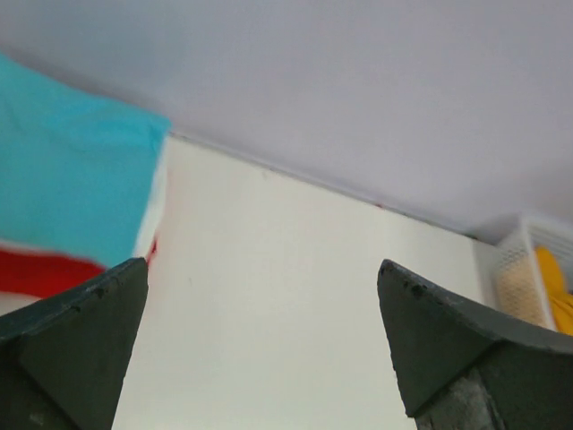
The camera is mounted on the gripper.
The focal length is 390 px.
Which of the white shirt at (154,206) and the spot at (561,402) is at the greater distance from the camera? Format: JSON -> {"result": "white shirt at (154,206)"}
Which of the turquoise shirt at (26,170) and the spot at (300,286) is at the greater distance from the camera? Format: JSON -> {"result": "spot at (300,286)"}
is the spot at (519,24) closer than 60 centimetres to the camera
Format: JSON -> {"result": true}
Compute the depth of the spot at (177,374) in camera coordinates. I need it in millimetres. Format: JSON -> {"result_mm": 437}
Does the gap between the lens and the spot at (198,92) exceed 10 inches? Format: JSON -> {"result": true}
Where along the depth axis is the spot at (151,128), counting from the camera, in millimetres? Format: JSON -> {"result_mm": 479}
